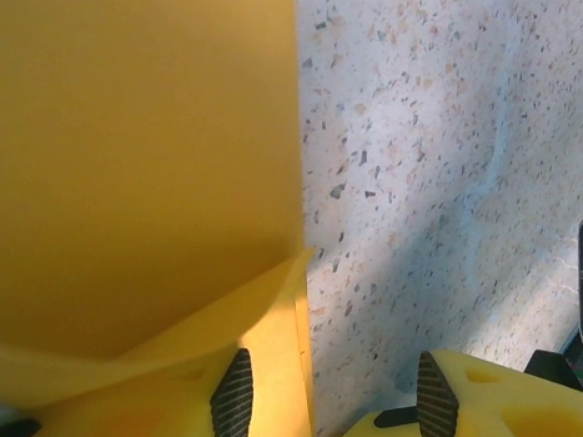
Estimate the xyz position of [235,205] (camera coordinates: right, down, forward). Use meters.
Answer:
(-0.009, -0.002, 0.084)

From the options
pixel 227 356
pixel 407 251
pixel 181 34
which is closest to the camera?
pixel 181 34

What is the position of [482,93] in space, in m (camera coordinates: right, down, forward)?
(0.055, -0.036, 0.135)

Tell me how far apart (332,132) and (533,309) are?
21.7 cm

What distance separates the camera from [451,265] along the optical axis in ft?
0.523

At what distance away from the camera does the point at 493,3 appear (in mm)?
123

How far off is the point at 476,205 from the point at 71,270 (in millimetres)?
129

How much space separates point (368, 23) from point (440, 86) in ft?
0.112

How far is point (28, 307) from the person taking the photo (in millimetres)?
65

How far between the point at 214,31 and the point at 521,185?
0.499ft

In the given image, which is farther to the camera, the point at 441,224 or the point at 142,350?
the point at 441,224

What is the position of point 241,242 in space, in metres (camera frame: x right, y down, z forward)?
(-0.009, 0.004, 0.088)

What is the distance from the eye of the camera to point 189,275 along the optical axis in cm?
8.2

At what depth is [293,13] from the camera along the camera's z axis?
0.079 meters

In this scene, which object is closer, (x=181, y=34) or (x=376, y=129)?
(x=181, y=34)

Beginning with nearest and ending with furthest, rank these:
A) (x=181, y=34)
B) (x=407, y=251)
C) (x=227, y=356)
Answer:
(x=181, y=34)
(x=227, y=356)
(x=407, y=251)

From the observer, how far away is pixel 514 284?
0.218 m

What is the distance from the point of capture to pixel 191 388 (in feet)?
0.247

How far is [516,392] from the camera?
71 millimetres

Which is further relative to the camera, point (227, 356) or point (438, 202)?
point (438, 202)

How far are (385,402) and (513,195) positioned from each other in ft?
0.295

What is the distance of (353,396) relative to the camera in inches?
5.52
